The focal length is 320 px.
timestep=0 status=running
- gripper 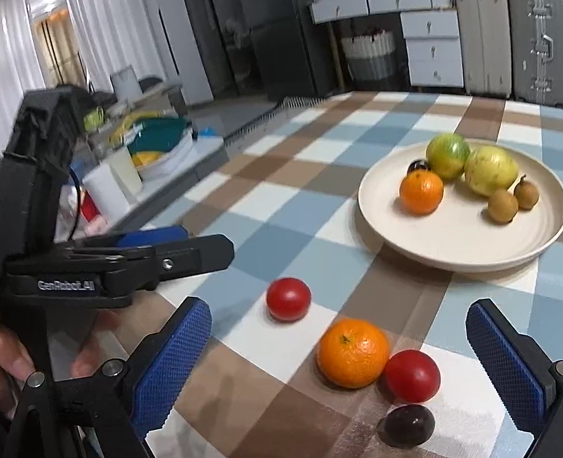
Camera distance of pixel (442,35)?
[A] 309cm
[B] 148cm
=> B
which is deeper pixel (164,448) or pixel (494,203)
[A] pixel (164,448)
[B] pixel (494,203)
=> B
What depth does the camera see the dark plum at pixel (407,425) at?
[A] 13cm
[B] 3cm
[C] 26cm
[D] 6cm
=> A
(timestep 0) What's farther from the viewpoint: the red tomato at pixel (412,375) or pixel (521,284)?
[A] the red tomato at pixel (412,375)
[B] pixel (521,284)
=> B
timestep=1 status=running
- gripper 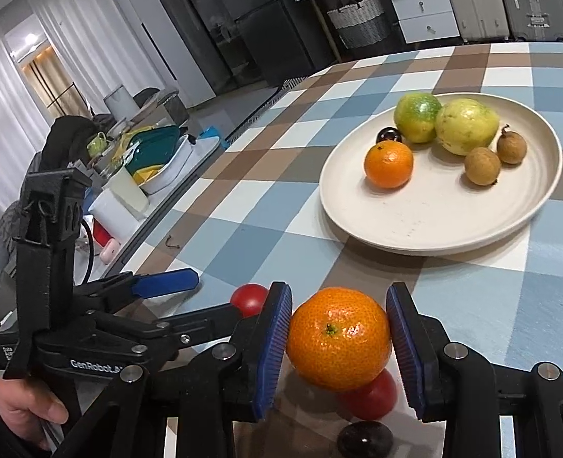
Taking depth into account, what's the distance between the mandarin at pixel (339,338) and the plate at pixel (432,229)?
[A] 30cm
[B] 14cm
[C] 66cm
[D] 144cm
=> B
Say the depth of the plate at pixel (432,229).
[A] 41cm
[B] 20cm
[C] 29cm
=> B
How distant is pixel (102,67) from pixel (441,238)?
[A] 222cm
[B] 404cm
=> B
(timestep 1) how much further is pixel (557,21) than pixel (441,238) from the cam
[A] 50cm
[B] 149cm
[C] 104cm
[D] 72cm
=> D
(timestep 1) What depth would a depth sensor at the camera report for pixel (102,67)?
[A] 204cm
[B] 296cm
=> B
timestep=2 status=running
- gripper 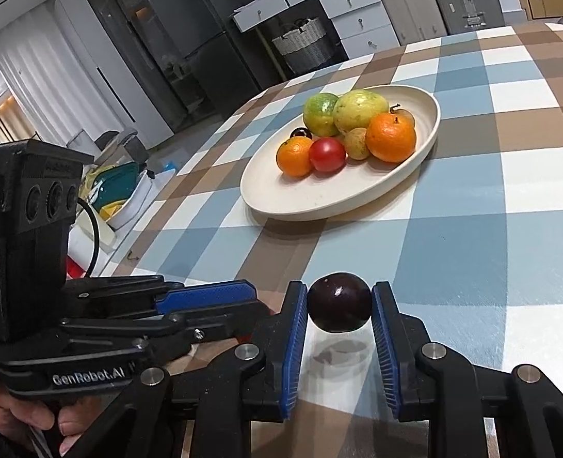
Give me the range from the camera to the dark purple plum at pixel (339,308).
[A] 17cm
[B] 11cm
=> B
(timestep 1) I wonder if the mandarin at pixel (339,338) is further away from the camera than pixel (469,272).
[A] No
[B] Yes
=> A
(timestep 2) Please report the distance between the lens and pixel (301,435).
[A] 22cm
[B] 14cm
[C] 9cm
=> B
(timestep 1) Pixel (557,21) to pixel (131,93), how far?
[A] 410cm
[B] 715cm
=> A
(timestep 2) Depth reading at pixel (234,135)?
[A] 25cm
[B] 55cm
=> B
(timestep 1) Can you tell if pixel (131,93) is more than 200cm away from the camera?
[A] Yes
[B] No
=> A
